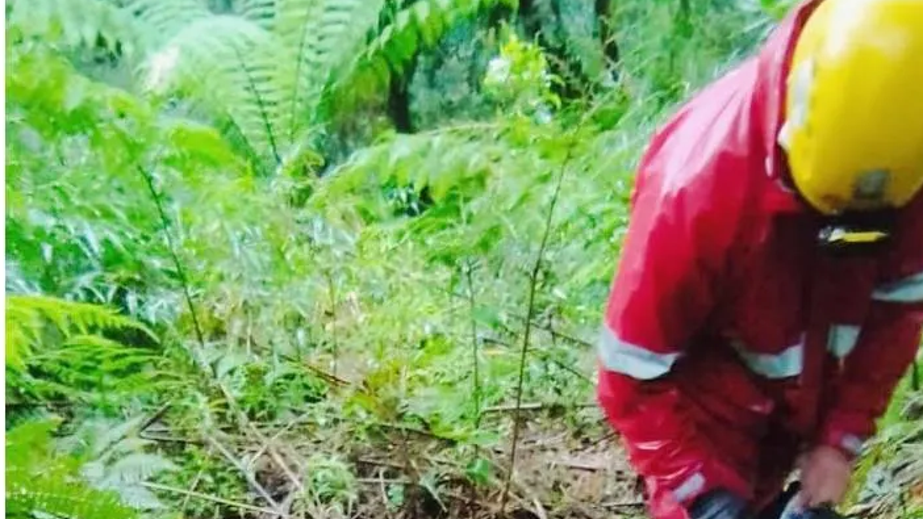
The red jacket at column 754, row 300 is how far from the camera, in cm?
Looks like 199.2 centimetres.
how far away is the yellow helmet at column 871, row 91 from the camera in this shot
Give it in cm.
Estimated at 190.5 centimetres.
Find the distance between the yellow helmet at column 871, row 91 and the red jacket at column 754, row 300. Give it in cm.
Straight line: 29.2 centimetres.
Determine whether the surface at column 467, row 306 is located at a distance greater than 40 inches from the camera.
yes
